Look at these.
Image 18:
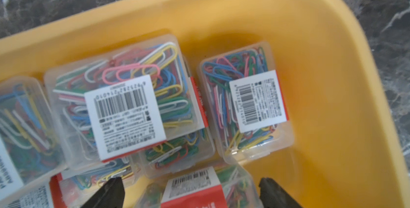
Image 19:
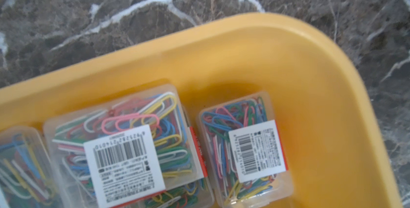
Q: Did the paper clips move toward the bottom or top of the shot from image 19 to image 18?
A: top
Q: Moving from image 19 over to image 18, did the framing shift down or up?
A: down
